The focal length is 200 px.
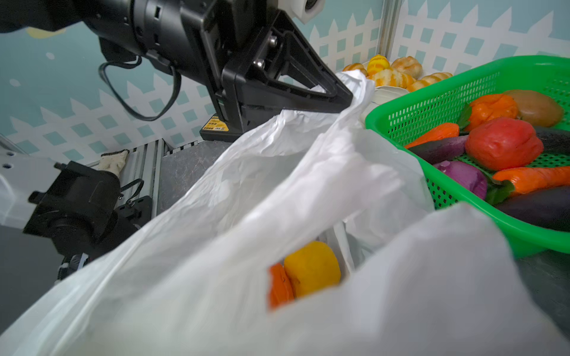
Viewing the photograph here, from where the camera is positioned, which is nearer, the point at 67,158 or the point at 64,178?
the point at 64,178

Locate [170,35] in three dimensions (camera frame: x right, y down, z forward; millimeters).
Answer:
(-71, -82, 130)

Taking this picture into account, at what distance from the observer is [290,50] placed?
0.149 meters

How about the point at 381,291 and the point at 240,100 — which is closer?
the point at 381,291

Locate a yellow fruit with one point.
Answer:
(311, 268)

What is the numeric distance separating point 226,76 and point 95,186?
10.10 inches

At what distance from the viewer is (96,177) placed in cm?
26.4

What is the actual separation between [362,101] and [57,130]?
661 mm

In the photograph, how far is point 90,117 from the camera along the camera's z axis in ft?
1.548

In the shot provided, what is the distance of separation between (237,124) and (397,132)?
12.58 inches

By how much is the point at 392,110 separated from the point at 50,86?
679 millimetres

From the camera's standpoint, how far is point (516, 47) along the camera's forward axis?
38.7 centimetres

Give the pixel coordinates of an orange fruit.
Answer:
[279, 286]

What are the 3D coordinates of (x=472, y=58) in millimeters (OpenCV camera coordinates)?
(439, -239, 454)

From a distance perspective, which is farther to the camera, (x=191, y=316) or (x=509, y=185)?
(x=509, y=185)

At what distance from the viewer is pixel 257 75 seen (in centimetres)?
12.8

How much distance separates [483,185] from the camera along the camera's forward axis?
253mm

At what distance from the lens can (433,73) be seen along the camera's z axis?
490 millimetres

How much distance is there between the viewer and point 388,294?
72mm
